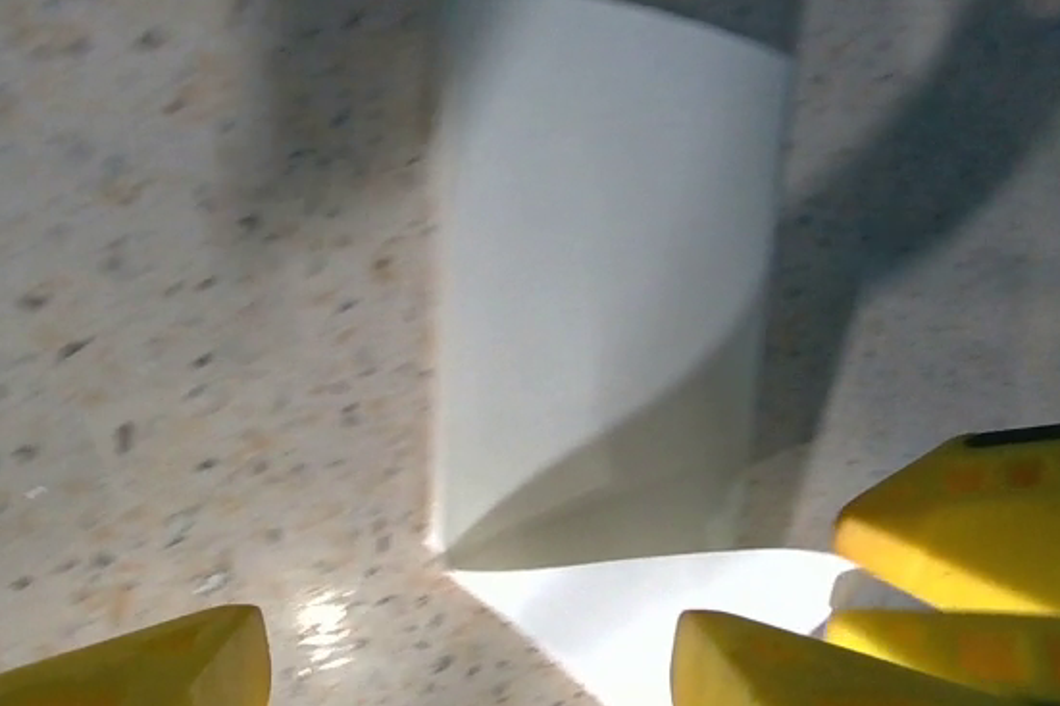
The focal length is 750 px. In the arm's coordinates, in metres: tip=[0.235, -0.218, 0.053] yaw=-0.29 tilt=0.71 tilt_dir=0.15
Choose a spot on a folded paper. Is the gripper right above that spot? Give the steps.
Folded paper: pixel (605, 279)
Where the gripper would land: (318, 541)
Error right in the image ~ 0.065 m
Error up in the image ~ 0.041 m
Image right, in the arm's axes = (cos(yaw), sin(yaw)) = (cos(-0.29), sin(-0.29)) = (0.958, -0.286)
Image up, in the arm's axes = (-sin(yaw), cos(yaw)) = (0.286, 0.958)
Move = error right * image right + error up * image up = 0.065 * (0.958, -0.286) + 0.041 * (0.286, 0.958) = (0.074, 0.021) m
Goal = tip + move = (0.235, -0.218) + (0.074, 0.021) = (0.309, -0.197) m
Length of the move = sqrt(0.074**2 + 0.021**2) = 0.077 m
Lined up (within 0.02 m)? 0.077 >= 0.02, so no
